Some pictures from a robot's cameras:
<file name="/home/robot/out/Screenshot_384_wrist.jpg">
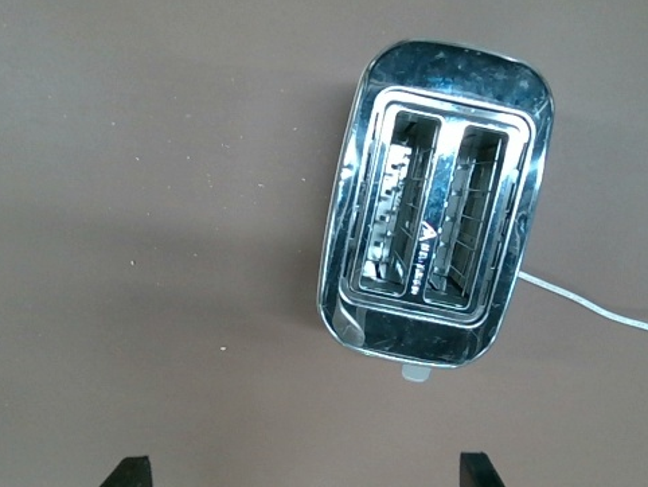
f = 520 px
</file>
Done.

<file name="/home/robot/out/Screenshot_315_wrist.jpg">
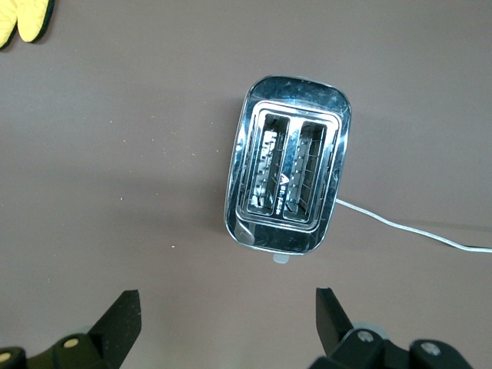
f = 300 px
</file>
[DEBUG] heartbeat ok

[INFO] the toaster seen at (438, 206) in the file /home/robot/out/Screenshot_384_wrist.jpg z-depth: 16 inches.
